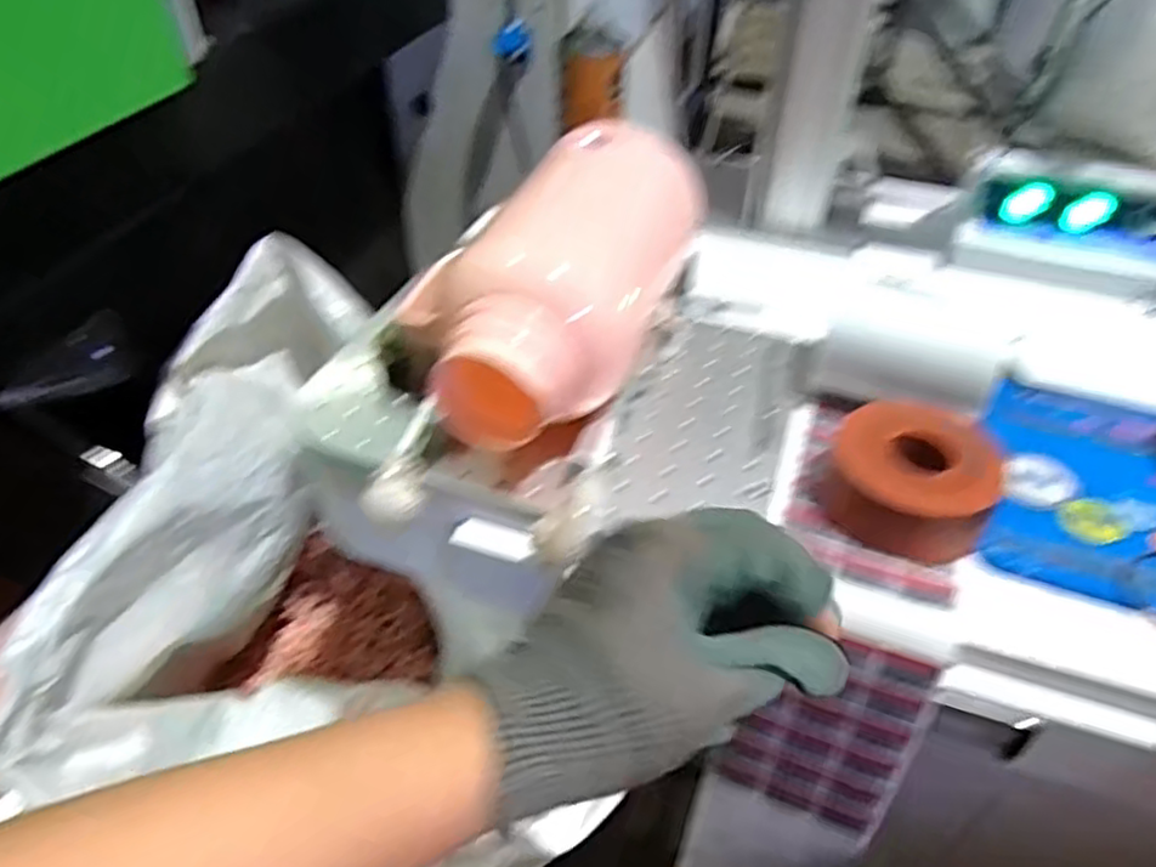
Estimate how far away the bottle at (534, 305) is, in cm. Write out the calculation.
Edges: (694, 164), (440, 420)
Physical span: about 23.1 cm
Span in pixels = sqrt((694 - 440)^2 + (420 - 164)^2) = 361 px
Focal length: about 790 px
Depth = focal length * physical span / span in pixels = 790 * 23.1 / 361 = 50.6 cm
